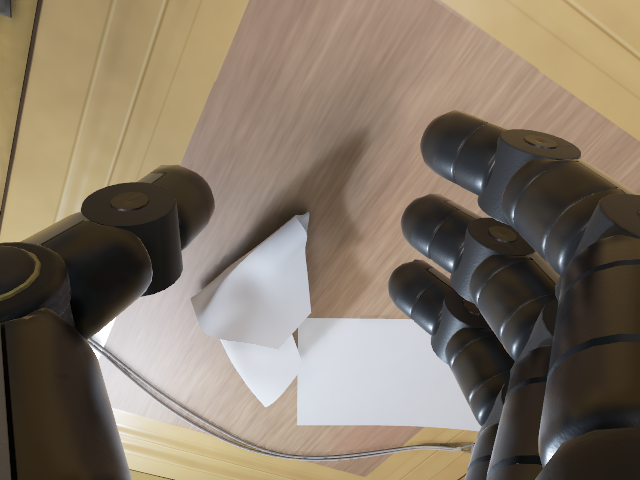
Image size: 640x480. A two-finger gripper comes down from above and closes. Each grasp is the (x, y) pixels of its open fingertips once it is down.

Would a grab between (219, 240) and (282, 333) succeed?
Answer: No

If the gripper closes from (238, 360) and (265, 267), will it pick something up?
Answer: No

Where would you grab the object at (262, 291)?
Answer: [[213, 263], [320, 332]]

